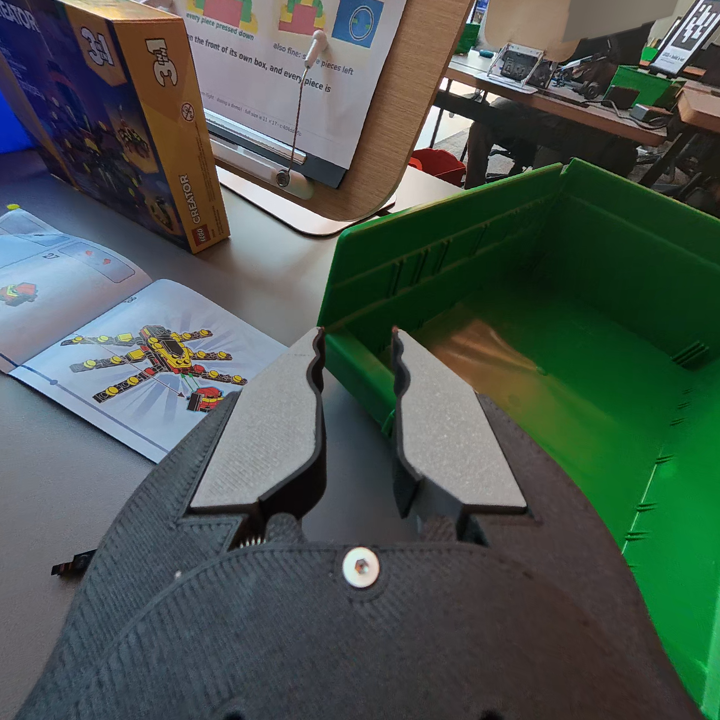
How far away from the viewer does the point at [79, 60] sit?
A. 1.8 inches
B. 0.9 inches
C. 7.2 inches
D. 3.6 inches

C. 7.2 inches

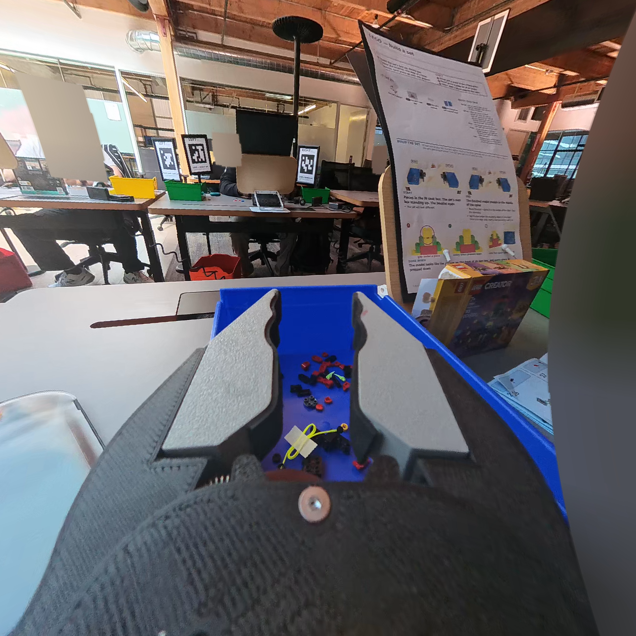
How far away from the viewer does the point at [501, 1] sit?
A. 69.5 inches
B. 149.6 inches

B. 149.6 inches

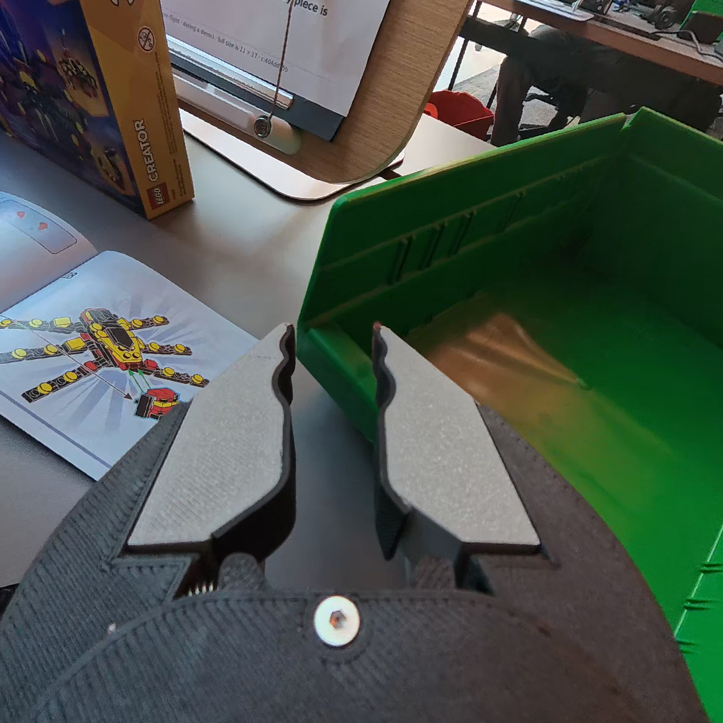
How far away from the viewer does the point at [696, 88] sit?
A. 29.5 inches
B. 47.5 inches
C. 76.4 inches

B. 47.5 inches

